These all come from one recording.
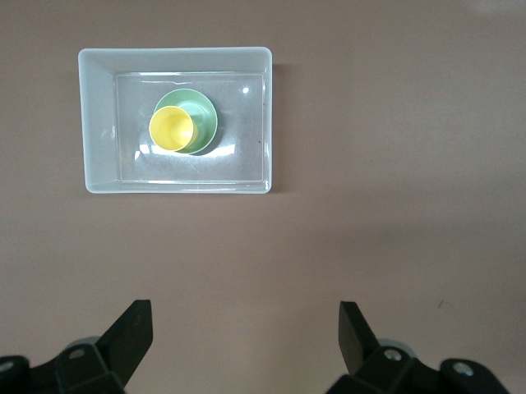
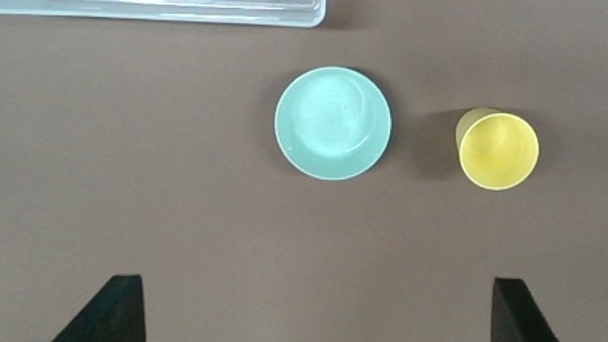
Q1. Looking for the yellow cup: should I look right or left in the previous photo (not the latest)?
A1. left

